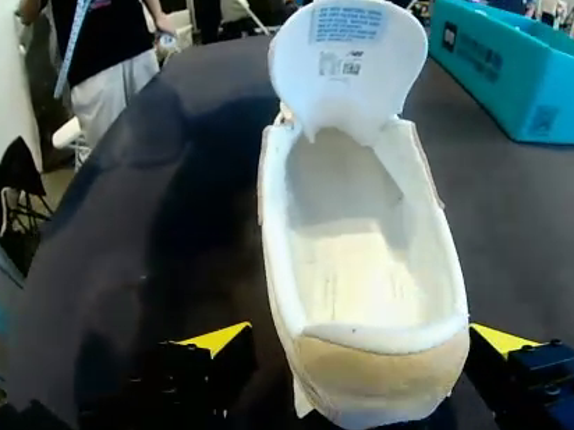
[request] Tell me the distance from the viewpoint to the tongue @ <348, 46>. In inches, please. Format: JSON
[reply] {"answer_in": 4.9}
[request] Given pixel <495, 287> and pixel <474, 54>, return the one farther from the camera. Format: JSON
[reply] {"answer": "pixel <474, 54>"}
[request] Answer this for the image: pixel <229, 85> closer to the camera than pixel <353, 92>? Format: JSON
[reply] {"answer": false}
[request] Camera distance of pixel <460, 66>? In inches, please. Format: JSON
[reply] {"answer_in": 15.5}
